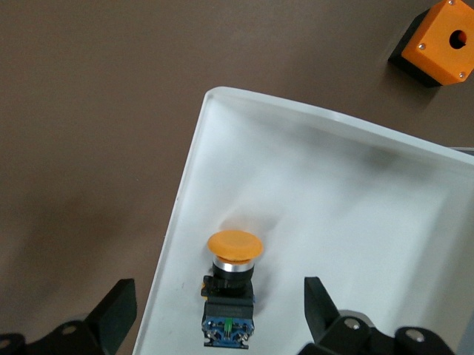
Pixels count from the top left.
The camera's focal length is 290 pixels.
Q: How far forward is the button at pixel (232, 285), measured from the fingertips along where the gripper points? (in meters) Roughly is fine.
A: 0.04 meters.
